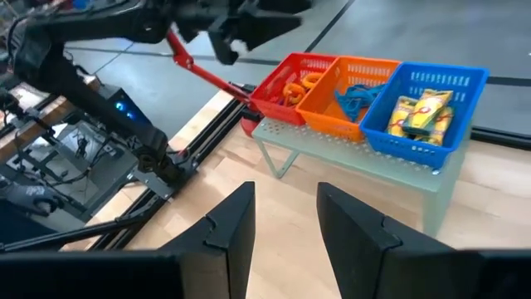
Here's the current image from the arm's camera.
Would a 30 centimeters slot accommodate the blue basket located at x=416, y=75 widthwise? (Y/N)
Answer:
Y.
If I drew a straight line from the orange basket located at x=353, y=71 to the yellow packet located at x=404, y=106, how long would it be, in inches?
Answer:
The estimated distance from the yellow packet located at x=404, y=106 to the orange basket located at x=353, y=71 is 5.1 inches.
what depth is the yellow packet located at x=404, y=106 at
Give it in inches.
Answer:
The camera sees the yellow packet located at x=404, y=106 at a depth of 15.9 inches.
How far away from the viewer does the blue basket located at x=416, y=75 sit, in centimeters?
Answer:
The distance between the lens and the blue basket located at x=416, y=75 is 41.8 centimeters.
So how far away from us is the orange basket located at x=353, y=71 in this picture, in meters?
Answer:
The orange basket located at x=353, y=71 is at a depth of 0.493 meters.
